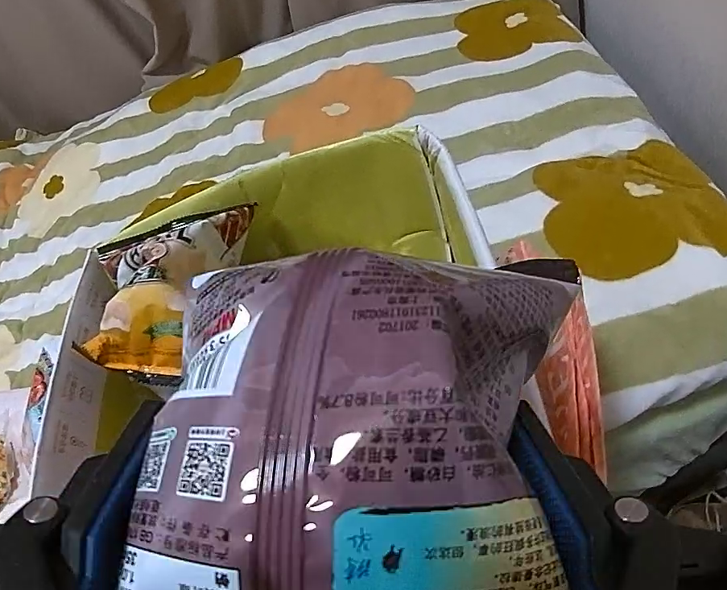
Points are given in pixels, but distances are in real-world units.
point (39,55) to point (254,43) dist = 69.4 cm
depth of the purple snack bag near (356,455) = 7.5 cm
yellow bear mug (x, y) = No yellow bear mug visible
